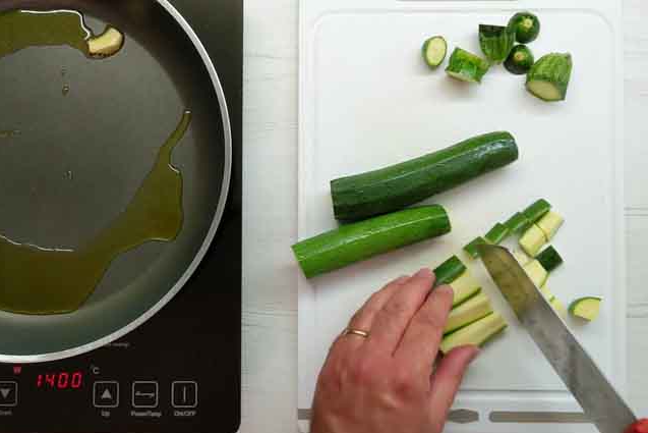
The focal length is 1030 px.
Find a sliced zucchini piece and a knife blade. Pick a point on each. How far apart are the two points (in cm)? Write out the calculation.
Sliced zucchini piece: at (474, 333), depth ≈ 79.2 cm
Knife blade: at (557, 344), depth ≈ 75.7 cm
Gap across the image ≈ 5.3 cm
Depth gap = 79.2 − 75.7 = 3.5 cm
Total distance = √(gap across the image² + depth gap²) = √(5.3² + 3.5²) = 6.4 cm
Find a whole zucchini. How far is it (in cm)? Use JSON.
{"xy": [421, 177], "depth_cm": 79.1}
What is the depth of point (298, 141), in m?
0.82
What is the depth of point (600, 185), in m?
0.81
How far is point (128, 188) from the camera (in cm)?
79.7
